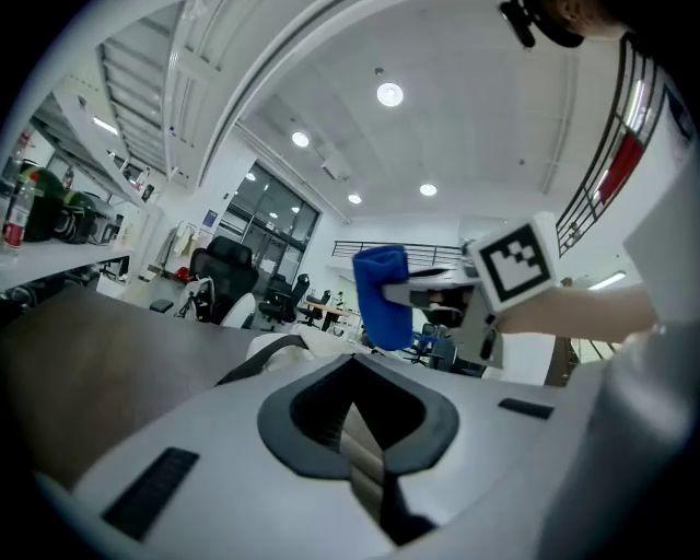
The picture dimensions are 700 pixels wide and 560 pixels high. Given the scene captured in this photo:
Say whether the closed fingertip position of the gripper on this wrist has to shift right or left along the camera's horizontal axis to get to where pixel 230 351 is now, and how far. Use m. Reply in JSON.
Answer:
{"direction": "left", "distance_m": 0.311}

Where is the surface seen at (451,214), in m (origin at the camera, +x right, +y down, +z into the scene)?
(3.857, -2.252, 5.497)

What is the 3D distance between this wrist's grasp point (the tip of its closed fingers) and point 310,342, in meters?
0.068

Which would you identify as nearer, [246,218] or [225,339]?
[225,339]

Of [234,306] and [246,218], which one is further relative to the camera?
[246,218]

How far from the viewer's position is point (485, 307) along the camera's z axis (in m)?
0.131

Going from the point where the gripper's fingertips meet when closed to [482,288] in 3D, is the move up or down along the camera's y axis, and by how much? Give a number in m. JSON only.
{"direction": "up", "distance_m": 0.040}

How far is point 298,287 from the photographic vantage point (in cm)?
257.3

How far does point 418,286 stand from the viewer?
7.02 inches

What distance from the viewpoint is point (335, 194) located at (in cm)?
679.6

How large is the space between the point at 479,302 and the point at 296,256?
22.559ft

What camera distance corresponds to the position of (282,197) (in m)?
5.681

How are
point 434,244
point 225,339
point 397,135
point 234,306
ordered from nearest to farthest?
point 225,339 < point 234,306 < point 397,135 < point 434,244

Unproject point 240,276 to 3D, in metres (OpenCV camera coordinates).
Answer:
(-0.825, 0.017, 1.103)

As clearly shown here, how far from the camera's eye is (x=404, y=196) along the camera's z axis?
19.757ft

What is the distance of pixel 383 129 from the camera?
385.1 cm

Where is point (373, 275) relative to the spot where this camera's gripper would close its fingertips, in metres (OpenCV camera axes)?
(0.024, -0.052, 0.113)

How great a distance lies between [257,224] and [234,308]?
5418 millimetres

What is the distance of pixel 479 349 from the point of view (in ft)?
0.494

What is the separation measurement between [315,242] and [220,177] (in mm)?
4130

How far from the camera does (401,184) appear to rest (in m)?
5.555

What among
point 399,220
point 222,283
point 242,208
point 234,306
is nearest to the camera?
point 234,306

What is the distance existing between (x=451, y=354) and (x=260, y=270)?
19.388ft

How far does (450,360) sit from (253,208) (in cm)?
655.0

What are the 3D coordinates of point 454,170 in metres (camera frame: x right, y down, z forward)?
(3.377, -3.362, 4.264)

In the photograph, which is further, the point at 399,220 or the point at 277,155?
the point at 399,220

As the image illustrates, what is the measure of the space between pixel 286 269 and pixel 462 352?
6630 mm
